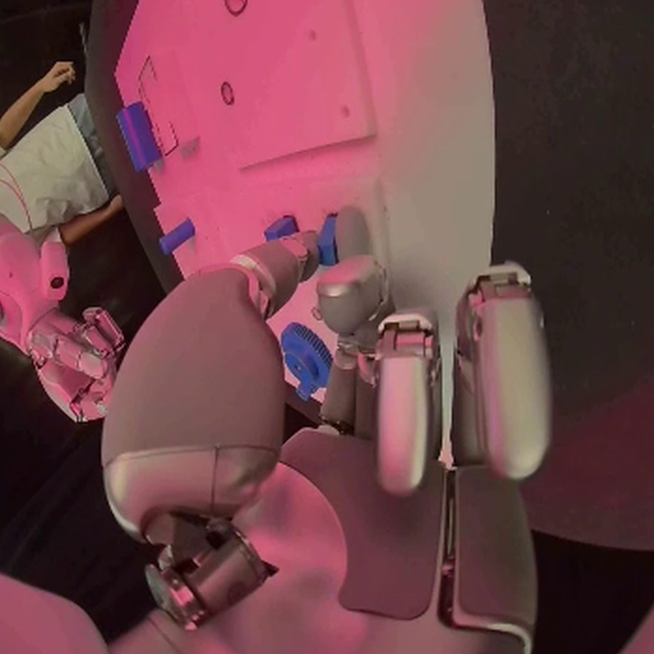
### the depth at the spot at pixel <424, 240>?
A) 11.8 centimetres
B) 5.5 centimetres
A

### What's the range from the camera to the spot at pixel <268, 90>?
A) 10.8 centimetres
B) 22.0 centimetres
A

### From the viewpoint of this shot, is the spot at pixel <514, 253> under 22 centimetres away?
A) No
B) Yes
B

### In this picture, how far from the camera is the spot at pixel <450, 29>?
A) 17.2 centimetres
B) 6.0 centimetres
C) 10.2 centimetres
B

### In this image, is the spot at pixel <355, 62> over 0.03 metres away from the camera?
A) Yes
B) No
A

